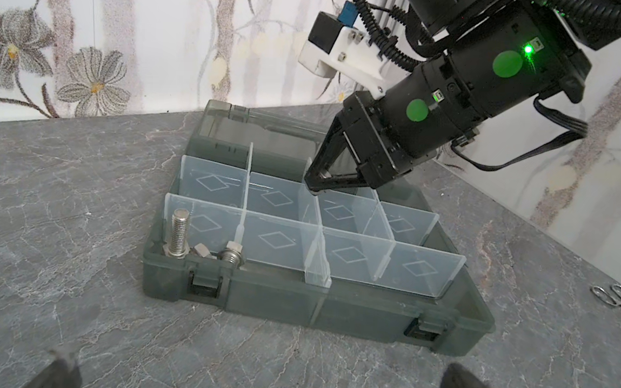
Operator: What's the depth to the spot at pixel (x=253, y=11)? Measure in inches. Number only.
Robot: 23.5
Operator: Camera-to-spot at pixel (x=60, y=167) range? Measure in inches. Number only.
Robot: 14.3
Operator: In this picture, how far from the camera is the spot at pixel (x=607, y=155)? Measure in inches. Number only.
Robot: 24.4
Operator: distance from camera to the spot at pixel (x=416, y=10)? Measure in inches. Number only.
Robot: 9.6
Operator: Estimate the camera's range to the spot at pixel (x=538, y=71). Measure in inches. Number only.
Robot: 8.8
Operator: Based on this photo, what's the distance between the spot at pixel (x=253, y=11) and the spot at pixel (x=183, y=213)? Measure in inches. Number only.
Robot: 16.9
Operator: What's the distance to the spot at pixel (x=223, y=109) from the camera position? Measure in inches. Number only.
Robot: 22.5
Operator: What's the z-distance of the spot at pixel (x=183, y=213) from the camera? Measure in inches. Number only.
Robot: 11.8
